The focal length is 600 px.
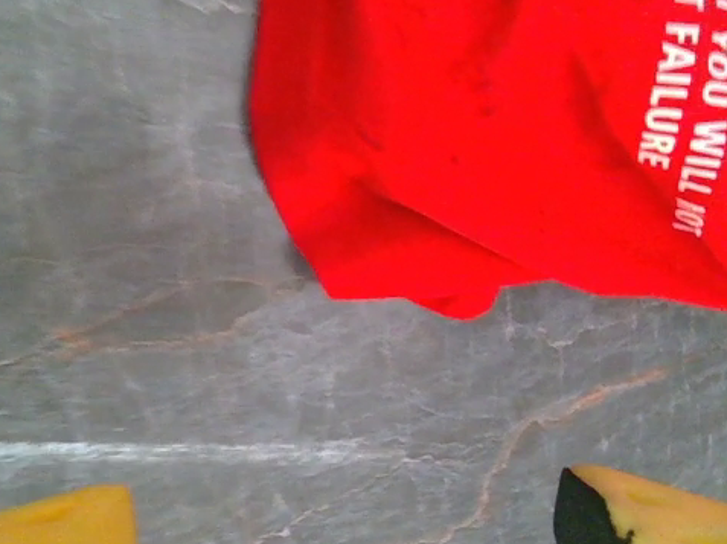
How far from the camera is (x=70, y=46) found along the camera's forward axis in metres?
0.15

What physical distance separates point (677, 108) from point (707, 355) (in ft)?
0.48

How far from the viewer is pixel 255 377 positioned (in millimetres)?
188

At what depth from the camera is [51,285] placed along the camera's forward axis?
15.8 centimetres

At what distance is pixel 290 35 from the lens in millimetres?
162

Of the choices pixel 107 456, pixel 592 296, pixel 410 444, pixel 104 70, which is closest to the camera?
pixel 104 70

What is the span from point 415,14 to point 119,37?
0.08 m

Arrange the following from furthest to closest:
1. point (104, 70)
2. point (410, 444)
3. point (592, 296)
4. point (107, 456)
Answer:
point (592, 296), point (410, 444), point (107, 456), point (104, 70)

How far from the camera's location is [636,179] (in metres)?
0.19

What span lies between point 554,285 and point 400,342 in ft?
0.22

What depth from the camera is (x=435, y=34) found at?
6.50 inches

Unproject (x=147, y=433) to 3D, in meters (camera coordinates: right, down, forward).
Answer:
(-0.065, 0.049, 0.177)

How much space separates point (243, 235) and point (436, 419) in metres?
0.10

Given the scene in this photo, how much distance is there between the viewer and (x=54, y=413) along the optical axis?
165 millimetres

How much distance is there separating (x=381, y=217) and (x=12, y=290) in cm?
10.4

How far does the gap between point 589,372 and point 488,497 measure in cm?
6.5

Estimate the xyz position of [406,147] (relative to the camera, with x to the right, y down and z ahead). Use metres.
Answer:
(0.012, -0.034, 0.166)

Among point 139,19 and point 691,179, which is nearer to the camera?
point 139,19

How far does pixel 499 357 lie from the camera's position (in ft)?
0.74

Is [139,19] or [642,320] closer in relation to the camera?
[139,19]

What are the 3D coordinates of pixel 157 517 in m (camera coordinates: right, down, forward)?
(-0.065, 0.077, 0.184)

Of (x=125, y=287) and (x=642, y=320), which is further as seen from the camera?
(x=642, y=320)

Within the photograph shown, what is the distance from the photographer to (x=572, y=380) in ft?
0.80
